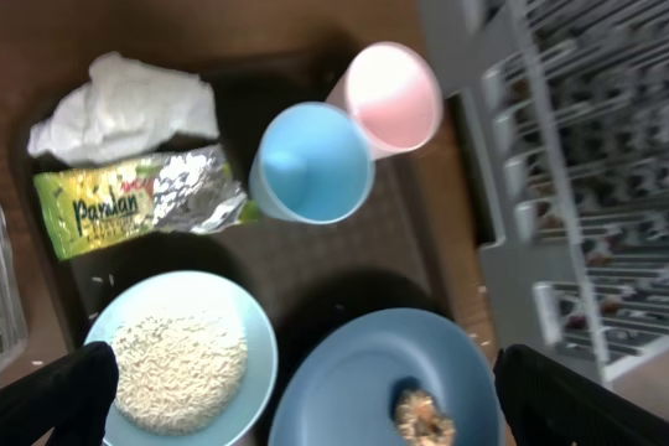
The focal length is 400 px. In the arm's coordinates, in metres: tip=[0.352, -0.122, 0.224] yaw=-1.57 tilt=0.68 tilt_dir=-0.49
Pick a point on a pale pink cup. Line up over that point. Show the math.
Pale pink cup: pixel (385, 92)
Going straight down, the gripper lands at: (206, 307)
Offset right in the picture ≈ 0.121 m
Offset up in the picture ≈ 0.161 m
Picture right, in the arm's axes = (cos(yaw), sin(yaw)) = (cos(-1.57), sin(-1.57)) = (0.001, -1.000)
Picture up, in the arm's axes = (-sin(yaw), cos(yaw)) = (1.000, 0.001)
Move = offset right × picture right + offset up × picture up = 0.121 × (0.001, -1.000) + 0.161 × (1.000, 0.001) = (0.161, -0.121) m
Target = tip + move = (0.352, -0.122) + (0.161, -0.121) = (0.513, -0.243) m
Length of the move = √(0.161² + (-0.121)²) = 0.201 m
Lined up before moving (within 0.02 m)? 0.201 ≥ 0.02, so no
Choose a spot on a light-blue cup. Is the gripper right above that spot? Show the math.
Light-blue cup: pixel (311, 175)
Going straight down, the gripper lands at: (206, 307)
Offset right in the picture ≈ 0.078 m
Offset up in the picture ≈ 0.102 m
Picture right, in the arm's axes = (cos(yaw), sin(yaw)) = (cos(-1.57), sin(-1.57)) = (0.001, -1.000)
Picture up, in the arm's axes = (-sin(yaw), cos(yaw)) = (1.000, 0.001)
Move = offset right × picture right + offset up × picture up = 0.078 × (0.001, -1.000) + 0.102 × (1.000, 0.001) = (0.102, -0.078) m
Target = tip + move = (0.352, -0.122) + (0.102, -0.078) = (0.454, -0.200) m
Length of the move = √(0.102² + (-0.078)²) = 0.128 m
Lined up (within 0.02 m)? 0.128 ≥ 0.02, so no
